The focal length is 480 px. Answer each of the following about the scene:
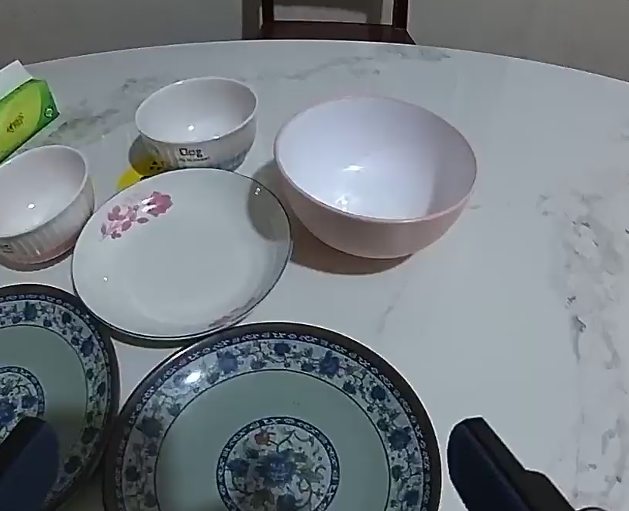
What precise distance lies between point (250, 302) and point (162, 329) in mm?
65

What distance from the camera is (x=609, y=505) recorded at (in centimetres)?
24.7

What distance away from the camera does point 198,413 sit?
0.927 feet

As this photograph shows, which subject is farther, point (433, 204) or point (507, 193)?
point (507, 193)

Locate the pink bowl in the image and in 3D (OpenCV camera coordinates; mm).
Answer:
[376,177], at (56, -70, 421)

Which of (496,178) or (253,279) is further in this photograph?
(496,178)

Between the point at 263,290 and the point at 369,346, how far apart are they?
0.086 meters

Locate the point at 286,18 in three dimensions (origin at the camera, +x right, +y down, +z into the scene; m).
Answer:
(-0.058, -0.626, 1.151)

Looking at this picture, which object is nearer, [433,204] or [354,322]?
[354,322]

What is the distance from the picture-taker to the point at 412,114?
385 mm

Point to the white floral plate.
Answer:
[182, 254]

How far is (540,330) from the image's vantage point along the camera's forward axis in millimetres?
339

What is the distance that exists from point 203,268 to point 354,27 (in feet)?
2.968

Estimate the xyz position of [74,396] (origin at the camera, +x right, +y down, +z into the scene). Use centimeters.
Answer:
(-16.2, 9.6, 28.4)

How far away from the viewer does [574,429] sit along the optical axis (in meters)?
0.285

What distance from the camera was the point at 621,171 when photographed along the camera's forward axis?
0.479 m

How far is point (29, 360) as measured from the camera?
301mm

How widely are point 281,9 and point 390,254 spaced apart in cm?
102.9

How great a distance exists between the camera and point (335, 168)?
1.348 ft
